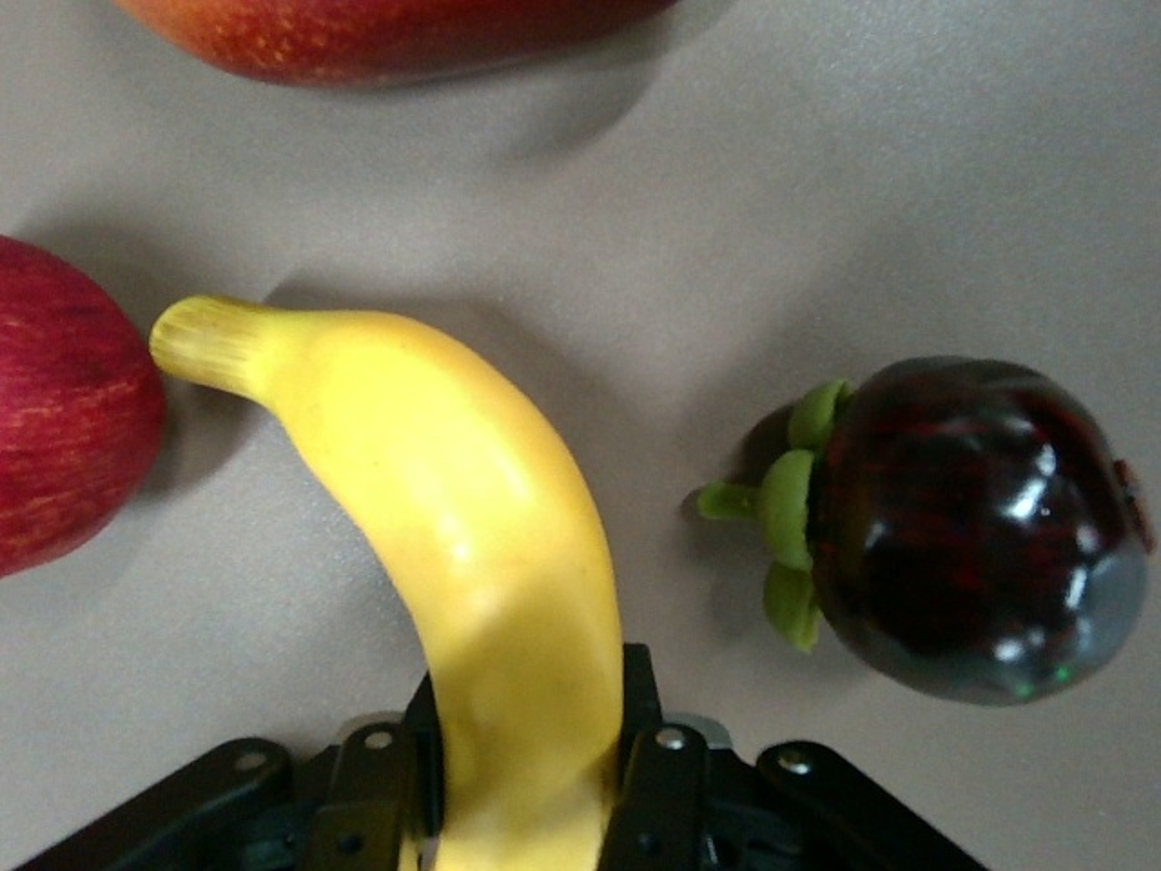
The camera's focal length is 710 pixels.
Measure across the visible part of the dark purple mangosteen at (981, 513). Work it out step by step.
Physical size ≈ 5.8 cm
Opposite edges: (955, 699), (1003, 361)
Size in the image = √((1003 − 955)² + (699 − 361)²) = 341 px
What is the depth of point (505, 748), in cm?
11.1
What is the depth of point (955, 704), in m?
0.17
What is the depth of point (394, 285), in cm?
15.8
